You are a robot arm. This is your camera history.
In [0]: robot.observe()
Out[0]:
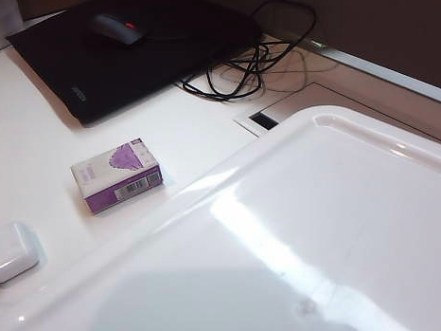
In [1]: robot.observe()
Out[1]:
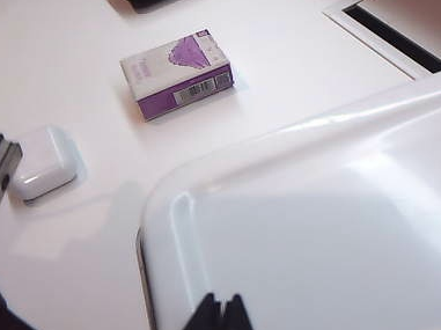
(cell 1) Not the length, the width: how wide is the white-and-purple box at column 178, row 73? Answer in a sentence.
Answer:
I'd say 7.5 cm.
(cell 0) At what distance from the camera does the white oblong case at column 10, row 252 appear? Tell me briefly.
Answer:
Around 36.2 cm.
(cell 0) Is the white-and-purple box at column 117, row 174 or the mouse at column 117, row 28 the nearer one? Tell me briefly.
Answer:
Looks like the white-and-purple box.
